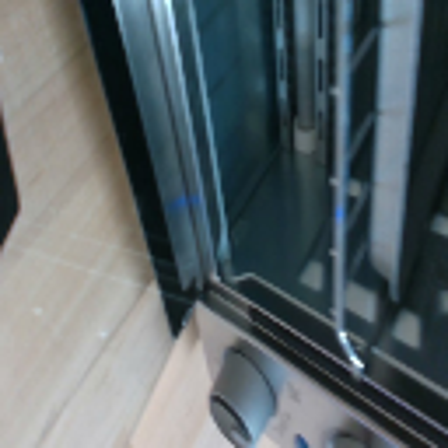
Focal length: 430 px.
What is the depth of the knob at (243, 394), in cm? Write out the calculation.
Physical span ≈ 3.3 cm
Edge pixels: (213, 383), (275, 407)
Span in the image = √((275 − 213)² + (407 − 383)²) = 66 px
Depth = focal length × physical span ÷ span in the image = 430 × 3.3 ÷ 66 = 21.5 cm
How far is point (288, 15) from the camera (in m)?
0.233
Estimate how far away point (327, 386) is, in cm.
19.7
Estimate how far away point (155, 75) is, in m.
0.171
